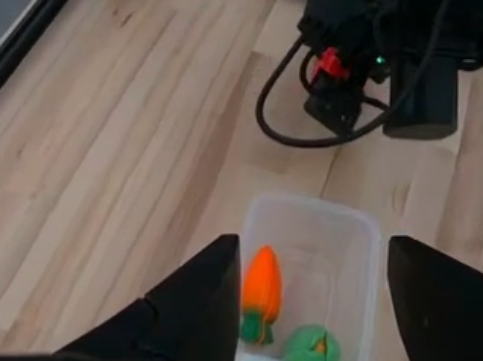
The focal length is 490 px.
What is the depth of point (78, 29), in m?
0.61
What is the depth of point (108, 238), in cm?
50.0
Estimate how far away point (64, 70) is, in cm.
58.2
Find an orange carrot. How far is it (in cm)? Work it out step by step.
Position in the image: (262, 285)
Opposite edges: (259, 345), (263, 246)
Apparent size = sqrt((263 - 259)**2 + (345 - 246)**2) = 99 px
Physical size ~ 8.9 cm
Depth = focal length * physical size / apparent size = 490 * 8.9 / 99 = 44.1 cm
